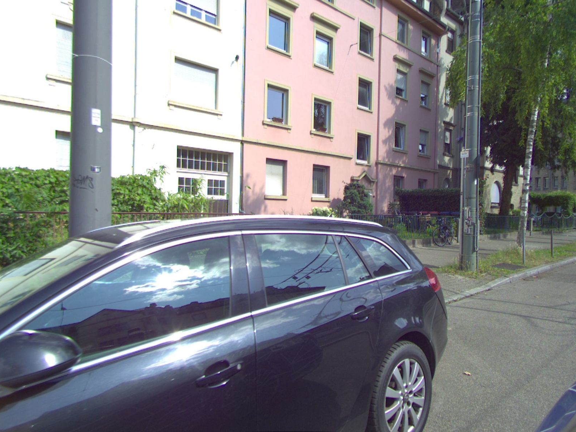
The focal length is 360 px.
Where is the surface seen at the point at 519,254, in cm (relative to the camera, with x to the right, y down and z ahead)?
(720, 116, 1102)

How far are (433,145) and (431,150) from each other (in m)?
0.51

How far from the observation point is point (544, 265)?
986 cm

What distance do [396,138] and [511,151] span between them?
6.88 meters

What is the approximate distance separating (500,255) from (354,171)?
392 inches

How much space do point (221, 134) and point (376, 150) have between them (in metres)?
10.2

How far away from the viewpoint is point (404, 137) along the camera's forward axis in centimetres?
2285

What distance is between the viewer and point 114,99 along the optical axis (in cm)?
342

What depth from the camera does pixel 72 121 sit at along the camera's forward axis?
11.2m

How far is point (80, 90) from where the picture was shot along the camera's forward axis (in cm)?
318

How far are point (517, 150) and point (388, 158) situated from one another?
758cm

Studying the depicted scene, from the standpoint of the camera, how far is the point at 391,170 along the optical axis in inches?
857

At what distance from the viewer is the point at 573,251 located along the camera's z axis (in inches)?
540

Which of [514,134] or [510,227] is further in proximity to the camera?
[510,227]

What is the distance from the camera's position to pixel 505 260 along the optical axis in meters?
10.3

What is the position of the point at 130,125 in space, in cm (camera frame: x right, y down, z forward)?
(-538, -299, 1231)

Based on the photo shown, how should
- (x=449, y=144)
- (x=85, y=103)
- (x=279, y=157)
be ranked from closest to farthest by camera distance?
(x=85, y=103), (x=279, y=157), (x=449, y=144)

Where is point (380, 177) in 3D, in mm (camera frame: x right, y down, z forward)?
(5472, -2193, 21069)

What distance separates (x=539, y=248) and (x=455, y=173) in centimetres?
1465

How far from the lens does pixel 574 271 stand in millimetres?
9449

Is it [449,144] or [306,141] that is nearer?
[306,141]

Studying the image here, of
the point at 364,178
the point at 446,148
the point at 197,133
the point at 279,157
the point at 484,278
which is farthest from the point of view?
the point at 446,148
